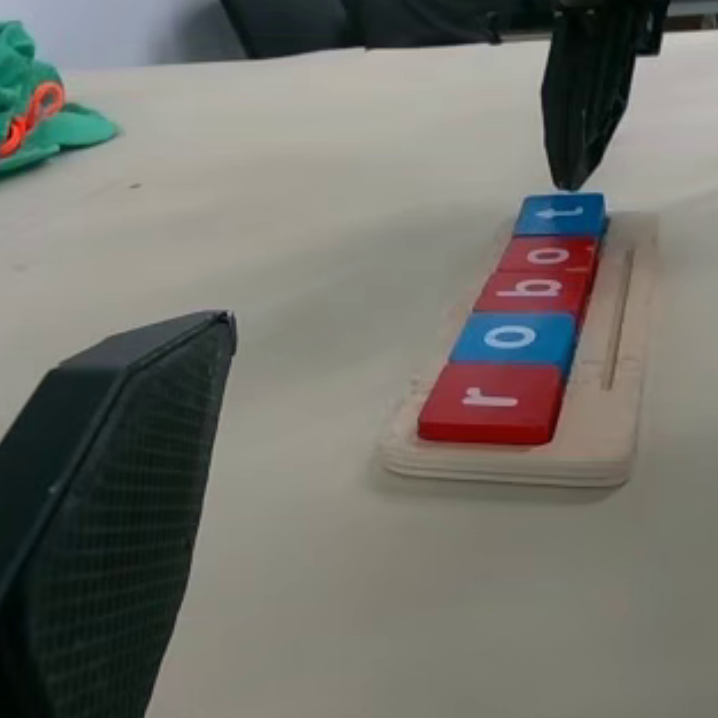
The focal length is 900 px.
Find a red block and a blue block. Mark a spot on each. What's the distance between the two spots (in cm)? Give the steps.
Red block: at (482, 402), depth ≈ 21.8 cm
Blue block: at (498, 338), depth ≈ 24.9 cm
Offset across the image ≈ 1.5 cm
Depth offset = 24.9 - 21.8 = 3.1 cm
Distance = √(offset across the image² + depth offset²) = √(1.5² + 3.1²) = 3.4 cm
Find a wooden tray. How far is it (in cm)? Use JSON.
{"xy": [590, 453], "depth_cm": 20.2}
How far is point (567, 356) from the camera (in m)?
0.237
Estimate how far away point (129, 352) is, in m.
0.077
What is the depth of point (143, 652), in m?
0.073
